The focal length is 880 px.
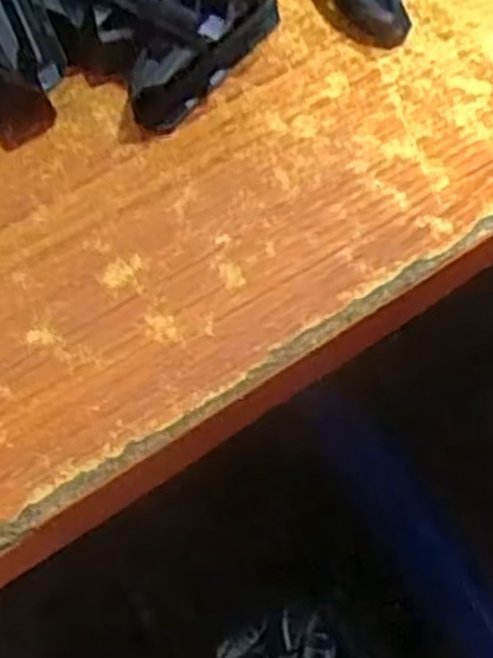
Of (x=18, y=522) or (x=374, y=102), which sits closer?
(x=18, y=522)

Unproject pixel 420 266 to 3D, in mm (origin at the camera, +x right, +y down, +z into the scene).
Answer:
(54, -19, 272)

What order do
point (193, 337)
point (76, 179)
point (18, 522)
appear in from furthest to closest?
point (76, 179)
point (193, 337)
point (18, 522)

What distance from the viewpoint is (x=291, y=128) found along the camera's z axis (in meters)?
0.298

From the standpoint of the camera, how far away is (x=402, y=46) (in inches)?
12.26

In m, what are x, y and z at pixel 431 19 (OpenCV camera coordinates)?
(0.066, -0.109, 0.320)

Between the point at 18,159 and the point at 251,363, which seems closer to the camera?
the point at 251,363

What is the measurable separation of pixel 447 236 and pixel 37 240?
12.8 centimetres

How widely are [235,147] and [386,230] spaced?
5.8 centimetres

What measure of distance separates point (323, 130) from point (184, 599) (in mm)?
388

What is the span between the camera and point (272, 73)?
31.0 cm

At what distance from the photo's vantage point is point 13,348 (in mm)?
261

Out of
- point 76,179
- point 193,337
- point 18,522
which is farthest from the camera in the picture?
point 76,179

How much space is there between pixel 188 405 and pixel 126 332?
0.031 meters

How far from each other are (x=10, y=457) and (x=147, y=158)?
0.108 metres

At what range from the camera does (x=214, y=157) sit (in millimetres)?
291

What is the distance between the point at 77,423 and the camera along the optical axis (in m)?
0.249

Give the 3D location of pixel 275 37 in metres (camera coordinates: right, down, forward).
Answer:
(0.010, -0.101, 0.315)

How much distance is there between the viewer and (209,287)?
269mm

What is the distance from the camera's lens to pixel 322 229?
0.279 metres

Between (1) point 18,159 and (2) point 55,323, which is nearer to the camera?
(2) point 55,323

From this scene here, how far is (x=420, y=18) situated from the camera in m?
0.319

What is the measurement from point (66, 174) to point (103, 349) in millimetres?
65
